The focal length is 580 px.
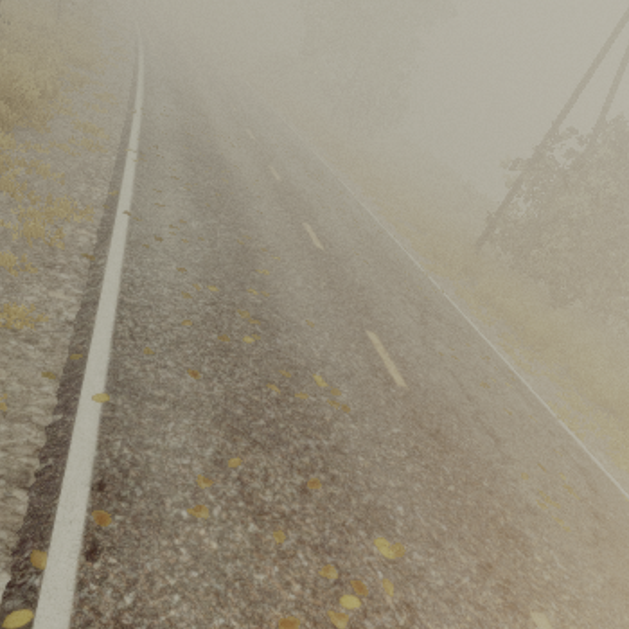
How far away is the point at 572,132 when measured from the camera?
20.6m

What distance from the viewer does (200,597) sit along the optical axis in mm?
3413

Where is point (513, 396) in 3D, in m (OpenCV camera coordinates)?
(3.33, 1.38, 9.22)

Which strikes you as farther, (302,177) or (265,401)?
(302,177)

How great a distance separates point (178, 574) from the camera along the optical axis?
3524 mm

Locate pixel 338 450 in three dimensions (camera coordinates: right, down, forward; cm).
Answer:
(25, 133, 544)

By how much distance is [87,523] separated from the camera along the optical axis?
3.66 meters

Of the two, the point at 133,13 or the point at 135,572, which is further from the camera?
the point at 133,13

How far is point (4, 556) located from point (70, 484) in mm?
627

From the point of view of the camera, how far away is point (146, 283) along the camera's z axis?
23.6ft

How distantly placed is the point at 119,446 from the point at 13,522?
938mm

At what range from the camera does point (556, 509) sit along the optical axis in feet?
20.3

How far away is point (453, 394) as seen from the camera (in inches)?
314

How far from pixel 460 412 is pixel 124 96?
48.6 feet

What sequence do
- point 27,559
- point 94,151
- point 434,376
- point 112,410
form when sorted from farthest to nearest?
1. point 94,151
2. point 434,376
3. point 112,410
4. point 27,559

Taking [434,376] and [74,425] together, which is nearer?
[74,425]

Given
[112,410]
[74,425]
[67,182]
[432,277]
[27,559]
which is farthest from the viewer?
[432,277]

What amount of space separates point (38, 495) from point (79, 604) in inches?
37.8

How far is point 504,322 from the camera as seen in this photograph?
14757 mm

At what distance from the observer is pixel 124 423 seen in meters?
4.69

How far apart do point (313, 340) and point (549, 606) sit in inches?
167

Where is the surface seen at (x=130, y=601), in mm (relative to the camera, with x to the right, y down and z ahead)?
(-1063, 1675, 3249)
